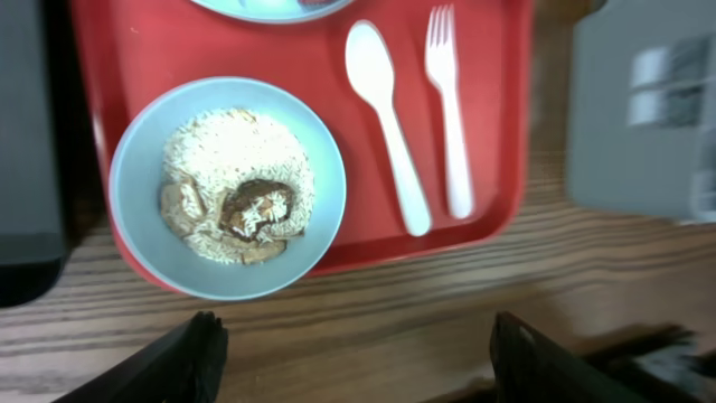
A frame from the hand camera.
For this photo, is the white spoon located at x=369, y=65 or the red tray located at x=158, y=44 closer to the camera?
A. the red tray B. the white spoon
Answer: A
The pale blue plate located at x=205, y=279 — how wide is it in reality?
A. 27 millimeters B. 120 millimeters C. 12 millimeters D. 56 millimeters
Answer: B
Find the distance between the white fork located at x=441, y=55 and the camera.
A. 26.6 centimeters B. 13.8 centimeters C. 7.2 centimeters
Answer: A
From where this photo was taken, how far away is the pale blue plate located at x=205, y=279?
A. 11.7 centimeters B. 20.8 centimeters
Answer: B
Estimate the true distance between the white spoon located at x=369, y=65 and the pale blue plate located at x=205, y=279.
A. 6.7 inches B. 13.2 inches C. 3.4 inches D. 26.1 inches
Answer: A
